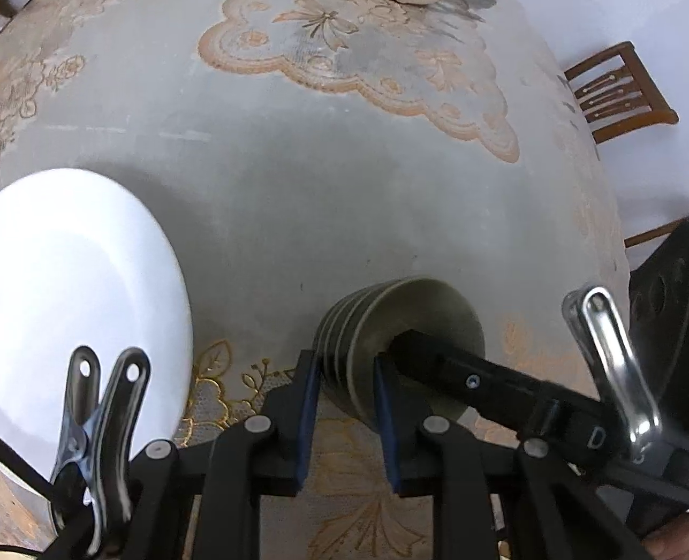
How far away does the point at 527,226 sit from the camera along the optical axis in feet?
0.822

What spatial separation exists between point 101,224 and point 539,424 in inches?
6.88

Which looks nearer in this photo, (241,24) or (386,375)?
(386,375)

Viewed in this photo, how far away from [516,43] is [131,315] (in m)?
0.602

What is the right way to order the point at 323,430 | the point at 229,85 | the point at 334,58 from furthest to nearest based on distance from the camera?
the point at 334,58, the point at 229,85, the point at 323,430

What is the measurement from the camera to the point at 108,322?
0.366 feet

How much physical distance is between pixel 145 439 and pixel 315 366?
7.5 centimetres

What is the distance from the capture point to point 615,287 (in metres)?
0.313

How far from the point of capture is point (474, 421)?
189 millimetres

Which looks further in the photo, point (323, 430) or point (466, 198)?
point (466, 198)

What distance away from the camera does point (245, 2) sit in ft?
0.644

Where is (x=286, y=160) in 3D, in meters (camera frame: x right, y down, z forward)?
(-0.033, -0.069, 0.179)

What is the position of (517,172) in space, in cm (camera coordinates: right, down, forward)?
(16.1, -10.0, 26.4)

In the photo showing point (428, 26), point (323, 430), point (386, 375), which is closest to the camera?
point (386, 375)

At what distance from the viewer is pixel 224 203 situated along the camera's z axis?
0.161 m

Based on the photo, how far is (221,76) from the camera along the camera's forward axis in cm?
17.4

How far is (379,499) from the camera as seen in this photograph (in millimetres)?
156

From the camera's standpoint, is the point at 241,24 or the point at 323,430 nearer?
the point at 323,430

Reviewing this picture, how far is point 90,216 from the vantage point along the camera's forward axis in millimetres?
112

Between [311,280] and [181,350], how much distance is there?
0.078m

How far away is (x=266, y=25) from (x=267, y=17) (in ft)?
0.043

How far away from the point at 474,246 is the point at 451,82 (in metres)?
0.170

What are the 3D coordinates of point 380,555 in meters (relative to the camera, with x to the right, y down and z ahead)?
(0.022, 0.167, 0.147)
